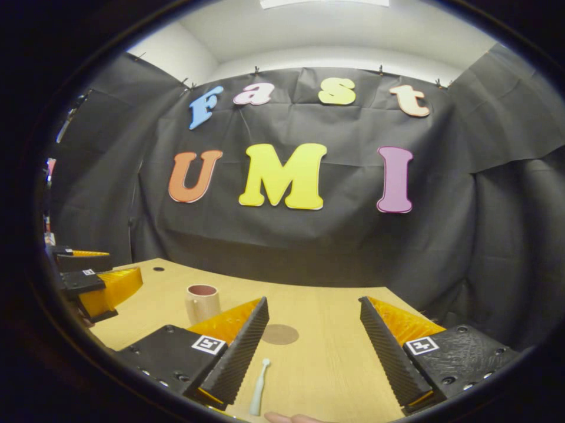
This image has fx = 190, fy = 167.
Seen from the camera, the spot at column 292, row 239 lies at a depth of 72 centimetres.
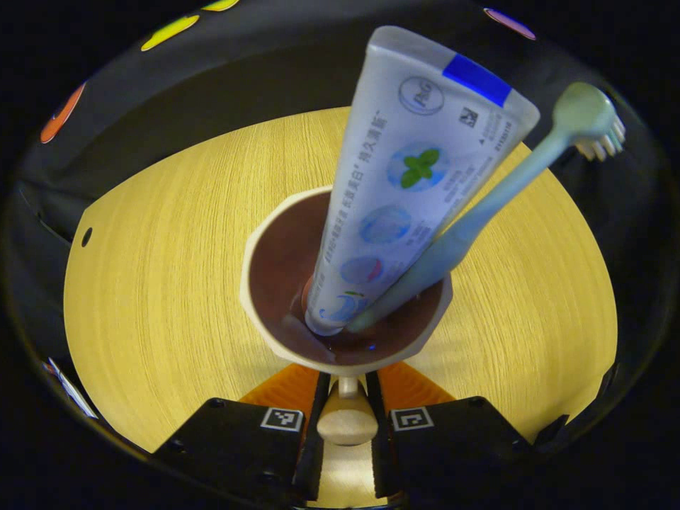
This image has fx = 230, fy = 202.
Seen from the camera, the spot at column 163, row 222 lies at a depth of 30 centimetres.
